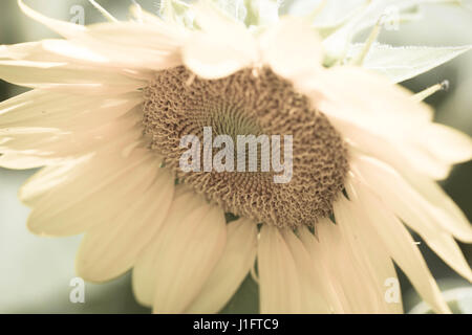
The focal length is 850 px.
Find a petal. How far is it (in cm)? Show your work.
Pixel: (399, 245)
Opposite edges: (356, 183), (446, 312)
Span in pixels = √((446 - 356)² + (312 - 183)²) = 157 px
Actual span ≈ 6.5 cm
Depth = focal length × actual span / span in pixels = 850 × 6.5 / 157 = 35.2 cm
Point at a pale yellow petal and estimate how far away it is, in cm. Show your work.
Pixel: (125, 232)
Opposite edges: (83, 277), (173, 178)
Span in pixels = √((173 - 83)² + (277 - 178)²) = 134 px
Actual span ≈ 6.2 cm
Depth = focal length × actual span / span in pixels = 850 × 6.2 / 134 = 39.3 cm
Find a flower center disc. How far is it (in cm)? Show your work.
Pixel: (250, 117)
Opposite edges: (149, 86), (338, 193)
Span in pixels = √((338 - 149)² + (193 - 86)²) = 217 px
Actual span ≈ 9.6 cm
Depth = focal length × actual span / span in pixels = 850 × 9.6 / 217 = 37.6 cm
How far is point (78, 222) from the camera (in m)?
0.392
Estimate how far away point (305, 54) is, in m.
0.296
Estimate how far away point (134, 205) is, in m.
0.402
